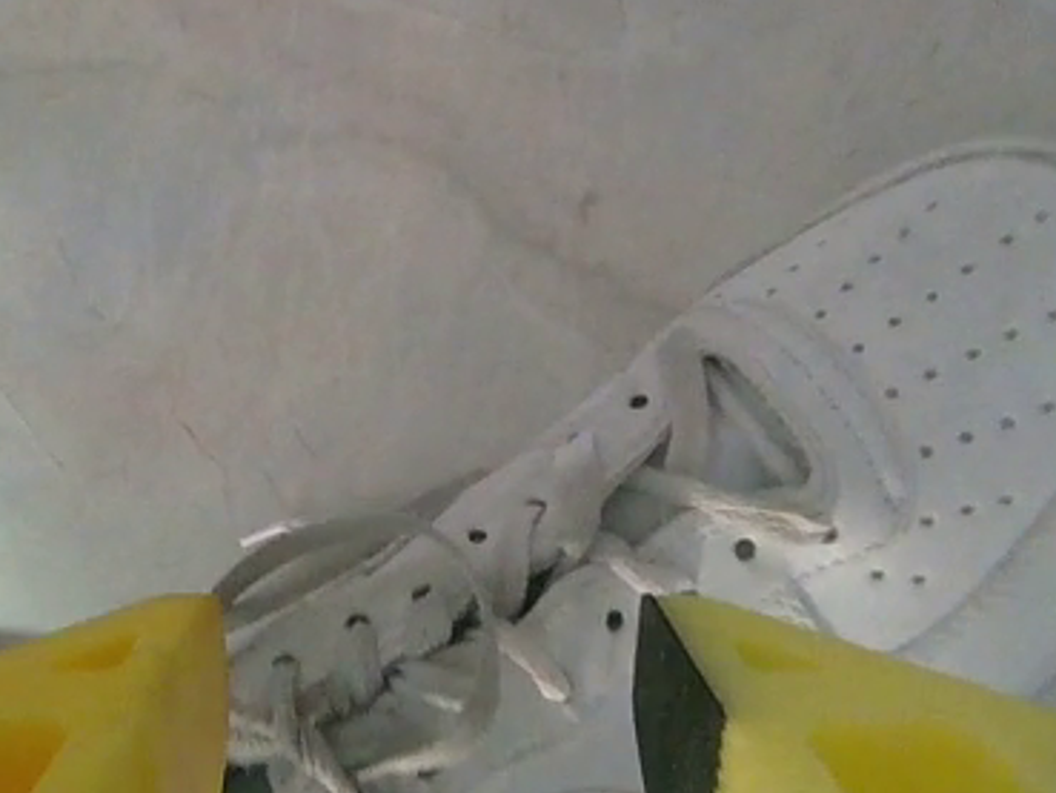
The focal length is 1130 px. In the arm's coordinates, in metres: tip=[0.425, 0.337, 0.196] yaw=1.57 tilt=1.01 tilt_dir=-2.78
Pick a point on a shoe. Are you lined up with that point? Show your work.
Shoe: pixel (945, 402)
Spot straight below the gripper: (865, 722)
Gap right in the image ≈ 0.033 m
Gap up in the image ≈ 0.048 m
Image right, in the arm's axes = (cos(yaw), sin(yaw)) = (cos(1.57), sin(1.57)) = (0.001, 1.000)
Image up, in the arm's axes = (-sin(yaw), cos(yaw)) = (-1.000, 0.001)
Move = gap right × image right + gap up × image up = 0.033 × (0.001, 1.000) + 0.048 × (-1.000, 0.001) = (-0.048, 0.033) m
Goal = tip + move = (0.425, 0.337) + (-0.048, 0.033) = (0.377, 0.370) m
Length of the move = √((-0.048)² + 0.033²) = 0.058 m
Lined up (within 0.02 m)? 0.058 ≥ 0.02, so no
